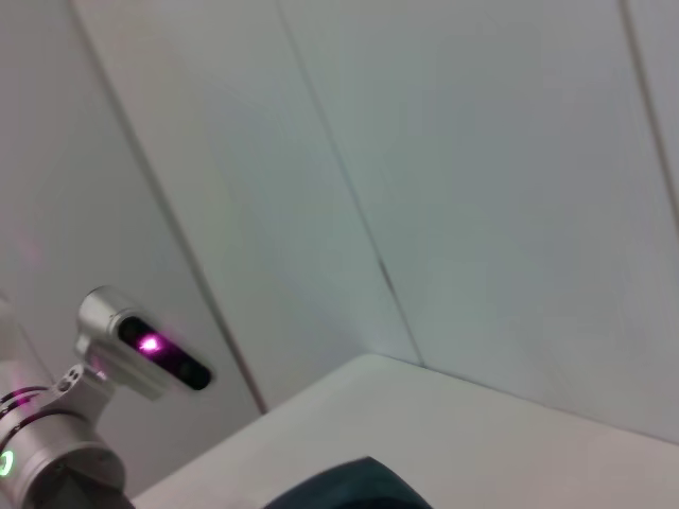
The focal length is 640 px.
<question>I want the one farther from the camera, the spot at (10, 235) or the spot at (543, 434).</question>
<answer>the spot at (10, 235)</answer>
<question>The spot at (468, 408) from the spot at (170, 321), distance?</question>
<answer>approximately 92.1 cm</answer>
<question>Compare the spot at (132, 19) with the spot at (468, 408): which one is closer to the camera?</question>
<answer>the spot at (468, 408)</answer>
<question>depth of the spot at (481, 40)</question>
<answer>approximately 46.7 cm</answer>
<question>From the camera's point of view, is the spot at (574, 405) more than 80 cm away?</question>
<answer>no</answer>
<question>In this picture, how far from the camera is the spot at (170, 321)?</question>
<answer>approximately 141.5 cm</answer>
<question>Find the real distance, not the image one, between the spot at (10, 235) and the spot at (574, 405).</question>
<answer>approximately 113.5 cm</answer>
